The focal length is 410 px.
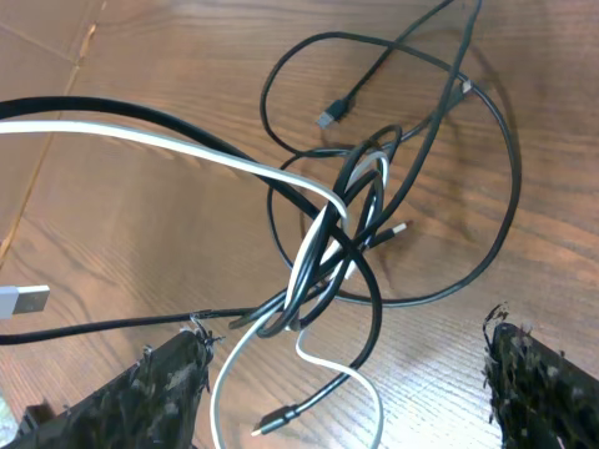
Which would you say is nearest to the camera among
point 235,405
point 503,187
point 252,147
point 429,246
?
point 503,187

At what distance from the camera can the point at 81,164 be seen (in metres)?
0.722

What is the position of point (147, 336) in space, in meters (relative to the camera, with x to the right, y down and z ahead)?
(-0.176, 0.131, 0.490)

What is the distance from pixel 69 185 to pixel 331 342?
1.996ft

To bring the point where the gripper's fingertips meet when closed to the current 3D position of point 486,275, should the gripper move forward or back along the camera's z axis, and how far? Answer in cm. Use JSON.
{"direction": "forward", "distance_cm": 17.0}

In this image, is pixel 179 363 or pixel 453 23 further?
pixel 453 23

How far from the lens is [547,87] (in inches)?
10.47

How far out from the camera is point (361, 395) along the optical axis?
0.302m

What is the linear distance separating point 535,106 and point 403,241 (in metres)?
0.134

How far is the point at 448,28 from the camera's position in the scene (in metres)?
0.327

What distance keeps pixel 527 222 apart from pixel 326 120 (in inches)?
8.06

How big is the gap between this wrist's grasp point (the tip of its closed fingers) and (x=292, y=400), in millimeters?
271

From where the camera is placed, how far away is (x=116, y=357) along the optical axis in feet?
1.709

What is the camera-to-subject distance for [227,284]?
42.3cm

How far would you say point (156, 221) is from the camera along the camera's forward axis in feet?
1.749

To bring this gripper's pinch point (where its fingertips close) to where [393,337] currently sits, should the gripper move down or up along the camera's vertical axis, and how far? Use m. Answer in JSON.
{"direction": "down", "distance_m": 0.049}

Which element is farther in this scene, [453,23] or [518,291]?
[453,23]

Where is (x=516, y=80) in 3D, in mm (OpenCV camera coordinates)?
(158, -105, 281)

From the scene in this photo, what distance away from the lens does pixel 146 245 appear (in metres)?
0.535

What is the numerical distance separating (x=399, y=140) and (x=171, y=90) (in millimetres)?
390

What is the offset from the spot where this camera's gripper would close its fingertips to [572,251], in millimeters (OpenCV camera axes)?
(160, -18, 140)

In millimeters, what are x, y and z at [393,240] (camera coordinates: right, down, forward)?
(75, 12, 315)

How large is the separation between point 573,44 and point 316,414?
1.094 feet

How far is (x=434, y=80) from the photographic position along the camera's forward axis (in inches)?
12.75

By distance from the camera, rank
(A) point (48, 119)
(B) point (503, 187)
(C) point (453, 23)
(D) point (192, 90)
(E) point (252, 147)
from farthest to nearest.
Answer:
(A) point (48, 119)
(D) point (192, 90)
(E) point (252, 147)
(C) point (453, 23)
(B) point (503, 187)

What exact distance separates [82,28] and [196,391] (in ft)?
3.105

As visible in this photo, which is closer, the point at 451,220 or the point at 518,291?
the point at 518,291
